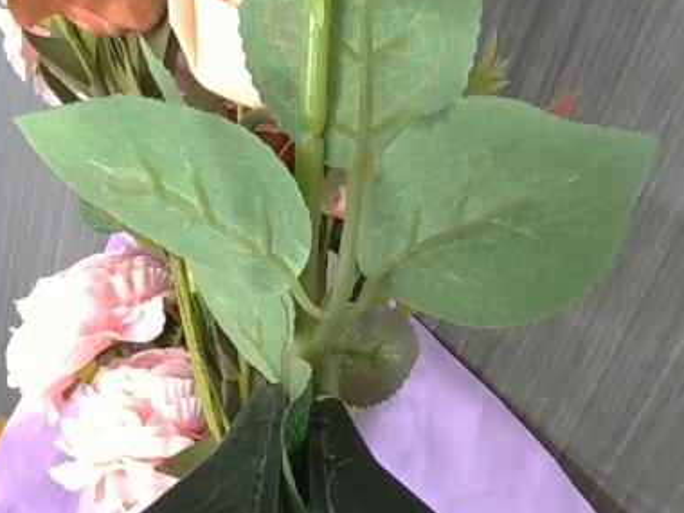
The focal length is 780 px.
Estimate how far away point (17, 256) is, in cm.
42.8
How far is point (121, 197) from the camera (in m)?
0.118
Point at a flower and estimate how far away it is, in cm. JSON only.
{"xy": [94, 306], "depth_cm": 29.1}
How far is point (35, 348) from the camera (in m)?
0.295
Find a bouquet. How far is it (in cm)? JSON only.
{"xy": [306, 164], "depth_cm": 11.8}
